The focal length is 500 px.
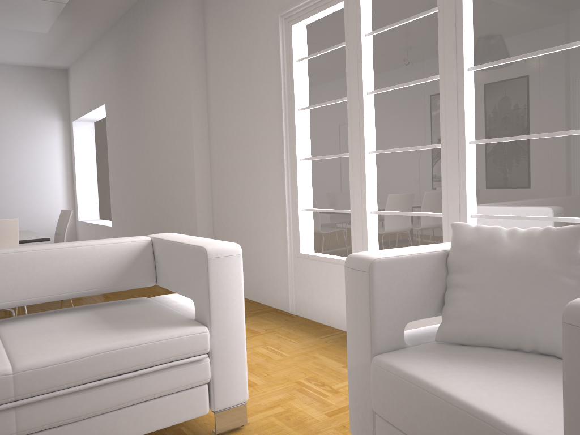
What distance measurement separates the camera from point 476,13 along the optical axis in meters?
2.73

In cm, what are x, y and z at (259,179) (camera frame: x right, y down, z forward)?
(-28, -25, 458)

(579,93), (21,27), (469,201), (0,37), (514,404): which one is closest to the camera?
(514,404)

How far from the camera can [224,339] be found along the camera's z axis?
221cm

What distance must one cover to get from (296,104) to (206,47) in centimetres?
175

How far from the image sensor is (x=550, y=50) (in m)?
2.41

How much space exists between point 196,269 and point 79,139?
8.60 m

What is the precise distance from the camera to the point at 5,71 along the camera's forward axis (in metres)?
9.30

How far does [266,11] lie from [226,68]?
83 cm

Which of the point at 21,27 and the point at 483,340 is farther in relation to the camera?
the point at 21,27

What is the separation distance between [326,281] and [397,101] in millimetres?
1463

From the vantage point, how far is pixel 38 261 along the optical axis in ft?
7.72

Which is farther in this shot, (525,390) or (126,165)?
(126,165)

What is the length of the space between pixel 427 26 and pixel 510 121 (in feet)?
2.67

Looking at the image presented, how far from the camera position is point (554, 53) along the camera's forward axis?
7.88 feet

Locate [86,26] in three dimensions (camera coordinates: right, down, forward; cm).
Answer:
(-297, -263, 732)

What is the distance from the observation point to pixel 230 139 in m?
4.98

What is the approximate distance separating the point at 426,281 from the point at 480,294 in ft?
0.64

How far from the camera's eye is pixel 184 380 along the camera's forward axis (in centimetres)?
210

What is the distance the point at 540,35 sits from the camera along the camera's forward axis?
246cm

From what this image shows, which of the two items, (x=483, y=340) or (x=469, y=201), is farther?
(x=469, y=201)

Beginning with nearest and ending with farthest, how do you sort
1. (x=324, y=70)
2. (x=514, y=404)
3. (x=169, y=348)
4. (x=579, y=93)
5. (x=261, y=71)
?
(x=514, y=404)
(x=169, y=348)
(x=579, y=93)
(x=324, y=70)
(x=261, y=71)

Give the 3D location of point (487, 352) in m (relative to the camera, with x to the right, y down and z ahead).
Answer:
(0.68, 0.50, 1.74)
